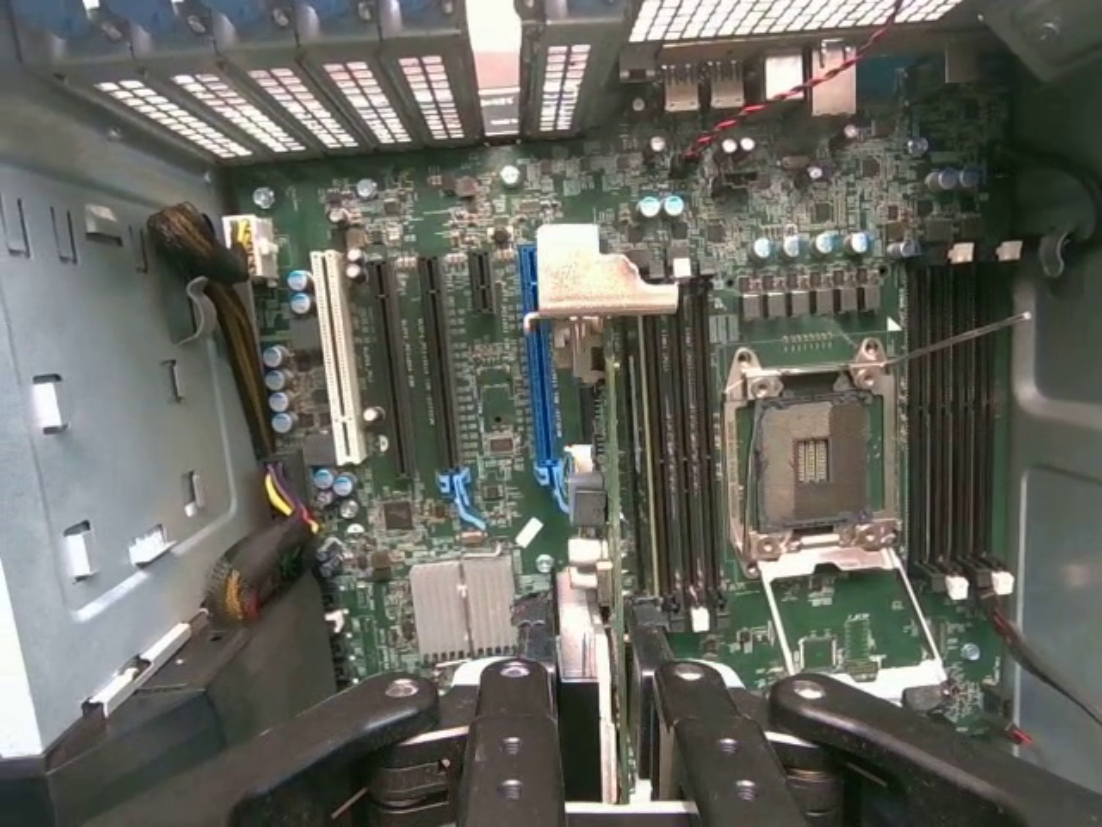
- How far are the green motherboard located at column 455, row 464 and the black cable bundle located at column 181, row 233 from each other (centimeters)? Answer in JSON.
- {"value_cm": 13.0}
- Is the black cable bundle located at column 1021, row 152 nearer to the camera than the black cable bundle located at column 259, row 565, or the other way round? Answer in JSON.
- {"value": "black cable bundle located at column 259, row 565"}
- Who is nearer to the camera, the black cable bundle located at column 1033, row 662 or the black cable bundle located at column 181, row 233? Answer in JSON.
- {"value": "black cable bundle located at column 181, row 233"}
